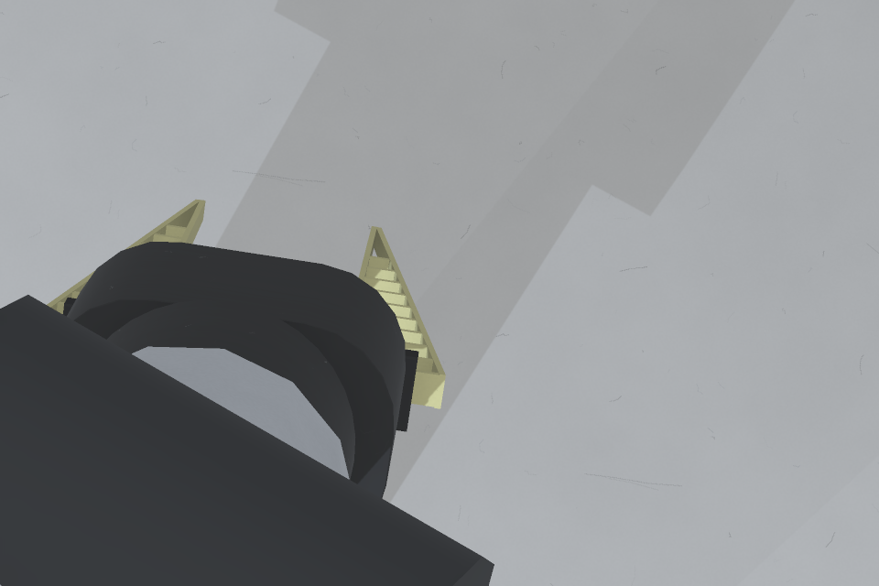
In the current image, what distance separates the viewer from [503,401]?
101.2 cm

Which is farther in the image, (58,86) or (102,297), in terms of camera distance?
(58,86)

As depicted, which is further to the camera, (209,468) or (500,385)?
(500,385)

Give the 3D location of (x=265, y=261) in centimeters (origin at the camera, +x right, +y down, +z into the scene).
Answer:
(-4.1, -0.7, 70.1)

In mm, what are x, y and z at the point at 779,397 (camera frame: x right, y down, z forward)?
(115, 35, 1012)

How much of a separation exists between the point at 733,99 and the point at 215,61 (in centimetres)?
18.3

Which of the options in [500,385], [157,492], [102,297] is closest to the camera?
[157,492]

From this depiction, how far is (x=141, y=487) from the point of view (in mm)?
526

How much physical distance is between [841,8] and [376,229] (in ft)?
0.95

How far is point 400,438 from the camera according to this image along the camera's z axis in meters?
1.01

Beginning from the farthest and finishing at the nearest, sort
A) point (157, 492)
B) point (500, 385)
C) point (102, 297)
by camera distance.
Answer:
point (500, 385) → point (102, 297) → point (157, 492)

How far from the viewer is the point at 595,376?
1.01 m

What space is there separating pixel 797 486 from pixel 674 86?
5.97 inches

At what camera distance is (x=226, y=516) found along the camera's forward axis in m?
0.53

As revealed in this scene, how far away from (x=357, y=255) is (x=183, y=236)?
0.23 meters

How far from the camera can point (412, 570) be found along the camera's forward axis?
52.8cm

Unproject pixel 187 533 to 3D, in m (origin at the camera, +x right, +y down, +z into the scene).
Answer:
(-0.044, 0.042, 0.522)

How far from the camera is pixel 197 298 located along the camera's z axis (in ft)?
2.19

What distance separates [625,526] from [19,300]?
0.47 meters

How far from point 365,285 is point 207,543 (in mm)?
191

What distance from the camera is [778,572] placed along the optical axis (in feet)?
3.25

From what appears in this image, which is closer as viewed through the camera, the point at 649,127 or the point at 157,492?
the point at 157,492

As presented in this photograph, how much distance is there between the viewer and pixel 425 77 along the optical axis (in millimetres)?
1055
